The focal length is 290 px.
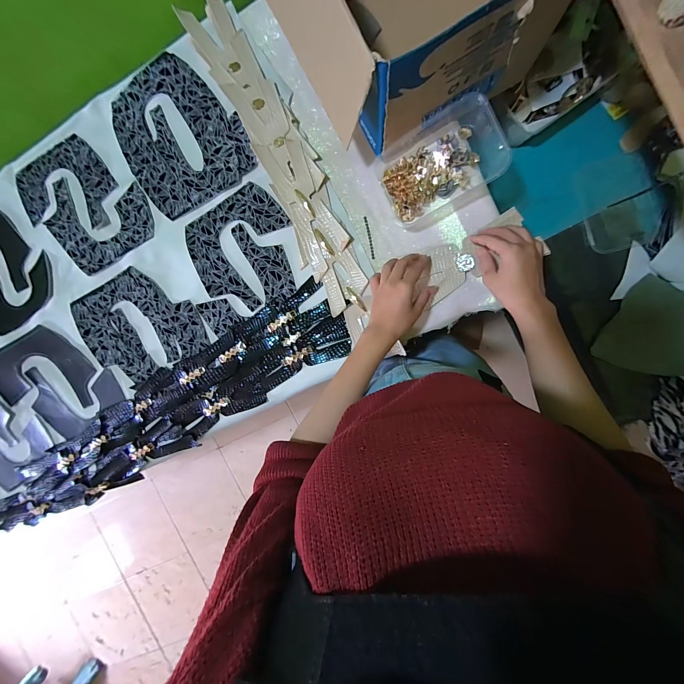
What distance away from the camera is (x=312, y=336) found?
1.690 feet

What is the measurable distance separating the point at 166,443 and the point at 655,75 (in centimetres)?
88.6

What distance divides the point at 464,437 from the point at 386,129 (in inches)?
15.79

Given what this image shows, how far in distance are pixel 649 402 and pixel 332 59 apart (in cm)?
77.7

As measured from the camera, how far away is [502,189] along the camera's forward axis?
1.910 ft

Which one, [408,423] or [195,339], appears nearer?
[408,423]

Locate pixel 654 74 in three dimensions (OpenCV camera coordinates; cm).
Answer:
(35.4, -30.2, 32.5)

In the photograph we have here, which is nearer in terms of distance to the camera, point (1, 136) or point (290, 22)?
point (290, 22)

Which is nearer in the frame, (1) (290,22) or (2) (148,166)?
(1) (290,22)

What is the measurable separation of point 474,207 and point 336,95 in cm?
25.4

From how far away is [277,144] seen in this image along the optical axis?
47.6cm

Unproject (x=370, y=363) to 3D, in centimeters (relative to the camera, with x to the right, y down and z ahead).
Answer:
(4.1, 3.1, 40.9)

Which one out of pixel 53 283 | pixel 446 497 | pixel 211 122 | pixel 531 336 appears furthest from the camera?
pixel 53 283

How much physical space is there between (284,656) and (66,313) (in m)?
0.66

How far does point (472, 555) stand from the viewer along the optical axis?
6.10 inches

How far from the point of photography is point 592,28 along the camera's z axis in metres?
0.47

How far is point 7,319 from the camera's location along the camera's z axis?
557mm

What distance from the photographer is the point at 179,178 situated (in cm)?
49.6

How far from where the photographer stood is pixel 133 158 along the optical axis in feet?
1.65

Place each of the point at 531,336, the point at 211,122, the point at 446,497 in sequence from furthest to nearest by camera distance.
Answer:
1. the point at 211,122
2. the point at 531,336
3. the point at 446,497

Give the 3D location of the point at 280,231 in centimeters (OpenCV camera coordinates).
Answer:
(-10.5, -18.8, 49.1)

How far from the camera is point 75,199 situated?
513 millimetres

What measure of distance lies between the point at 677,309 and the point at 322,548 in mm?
727
